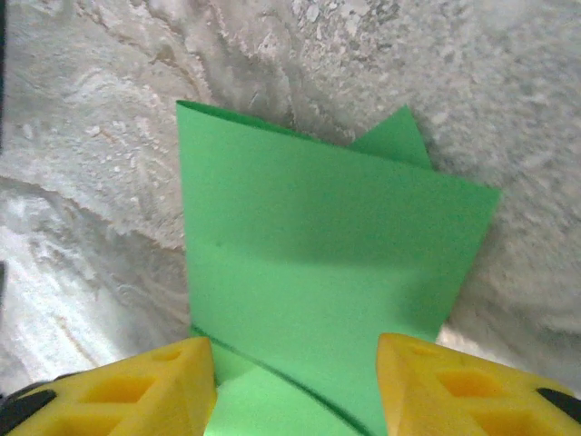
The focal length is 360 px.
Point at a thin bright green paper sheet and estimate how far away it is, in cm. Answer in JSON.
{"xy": [325, 247], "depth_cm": 11.1}
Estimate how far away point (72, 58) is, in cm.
17.3
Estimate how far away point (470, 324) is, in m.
0.095
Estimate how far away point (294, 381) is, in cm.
14.3
